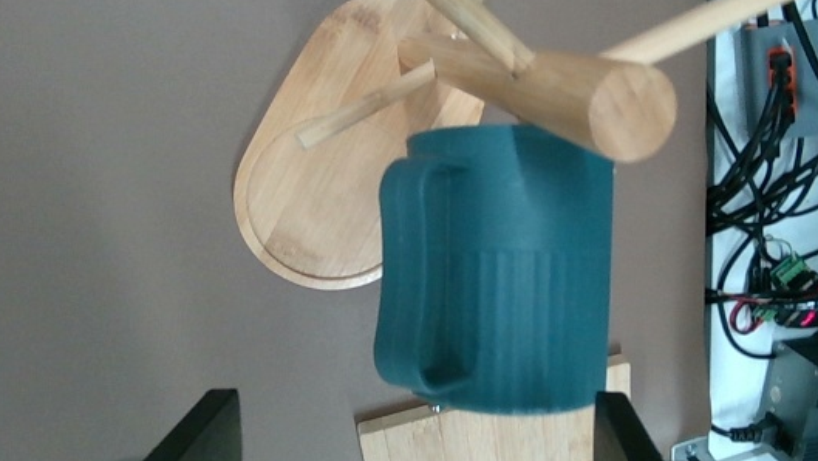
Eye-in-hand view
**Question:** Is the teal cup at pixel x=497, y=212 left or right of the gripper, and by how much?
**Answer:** 2.4 centimetres right

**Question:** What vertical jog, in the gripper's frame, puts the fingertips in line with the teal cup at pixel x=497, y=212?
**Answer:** 5.5 centimetres up

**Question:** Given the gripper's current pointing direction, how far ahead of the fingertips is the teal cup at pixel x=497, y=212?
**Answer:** 3.7 centimetres

